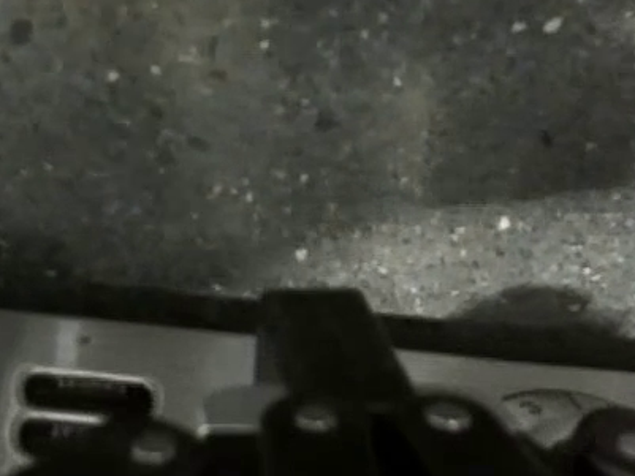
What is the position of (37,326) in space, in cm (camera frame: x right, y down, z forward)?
(-5.3, 1.7, 21.6)

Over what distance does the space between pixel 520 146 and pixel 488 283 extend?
0.118 feet

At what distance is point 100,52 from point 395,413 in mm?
89

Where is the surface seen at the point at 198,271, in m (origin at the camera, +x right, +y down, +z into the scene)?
(-0.024, 0.007, 0.233)

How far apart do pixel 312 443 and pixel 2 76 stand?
10.0 centimetres

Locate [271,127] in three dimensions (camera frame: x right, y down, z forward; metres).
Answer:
(-0.008, -0.020, 0.208)

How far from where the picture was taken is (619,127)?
21.8 cm

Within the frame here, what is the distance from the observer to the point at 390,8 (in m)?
0.194

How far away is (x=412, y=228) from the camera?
0.756 ft

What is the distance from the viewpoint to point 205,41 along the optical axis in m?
0.194

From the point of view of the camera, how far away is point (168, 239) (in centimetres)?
22.5

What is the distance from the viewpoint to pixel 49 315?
23.7 cm

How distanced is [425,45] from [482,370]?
0.071m

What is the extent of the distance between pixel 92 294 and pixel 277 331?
0.292ft

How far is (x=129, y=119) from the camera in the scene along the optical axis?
0.203 metres

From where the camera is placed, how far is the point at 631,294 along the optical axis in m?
0.251

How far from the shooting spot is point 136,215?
22.0 cm

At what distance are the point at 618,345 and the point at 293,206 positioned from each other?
0.270 feet
